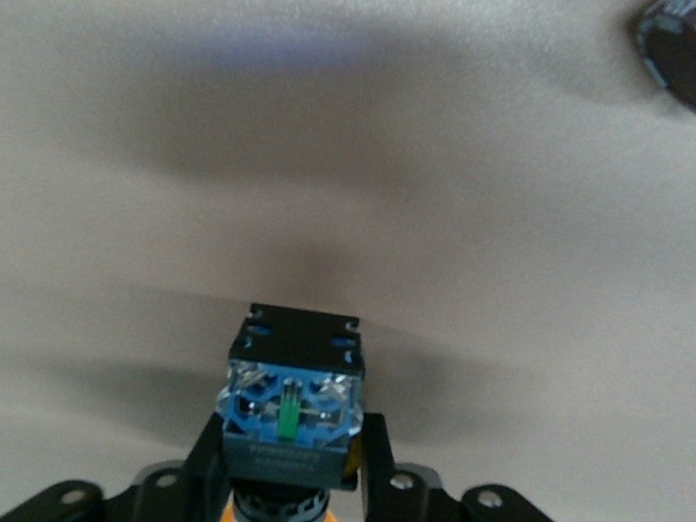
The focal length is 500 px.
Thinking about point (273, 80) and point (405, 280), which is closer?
point (273, 80)

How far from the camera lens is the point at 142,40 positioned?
115 millimetres

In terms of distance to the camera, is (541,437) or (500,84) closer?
(500,84)

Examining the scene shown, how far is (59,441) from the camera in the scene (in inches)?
6.57

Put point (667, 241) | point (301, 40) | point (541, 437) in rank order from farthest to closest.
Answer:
point (541, 437) > point (667, 241) > point (301, 40)

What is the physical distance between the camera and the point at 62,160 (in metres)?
0.127

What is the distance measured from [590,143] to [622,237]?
0.095 ft

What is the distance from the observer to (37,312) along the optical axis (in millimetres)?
146

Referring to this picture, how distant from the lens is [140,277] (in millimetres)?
141

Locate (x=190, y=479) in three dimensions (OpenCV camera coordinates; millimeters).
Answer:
(-38, 52, 117)

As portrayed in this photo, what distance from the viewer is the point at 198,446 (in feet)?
0.435

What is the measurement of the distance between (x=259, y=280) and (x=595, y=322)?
0.098 meters

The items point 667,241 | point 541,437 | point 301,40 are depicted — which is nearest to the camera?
point 301,40

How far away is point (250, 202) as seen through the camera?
132 mm

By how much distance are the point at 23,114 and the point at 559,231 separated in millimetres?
143

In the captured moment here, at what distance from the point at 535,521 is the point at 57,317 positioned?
0.456 ft

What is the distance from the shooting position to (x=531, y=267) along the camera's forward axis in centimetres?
13.9

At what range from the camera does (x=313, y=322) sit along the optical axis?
0.461 feet

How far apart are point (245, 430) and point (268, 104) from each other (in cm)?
8.2

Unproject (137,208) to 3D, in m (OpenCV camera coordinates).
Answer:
(-0.057, -0.014, 0.132)

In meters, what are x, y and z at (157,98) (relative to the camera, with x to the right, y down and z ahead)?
(-0.047, -0.040, 0.121)

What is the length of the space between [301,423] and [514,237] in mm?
75
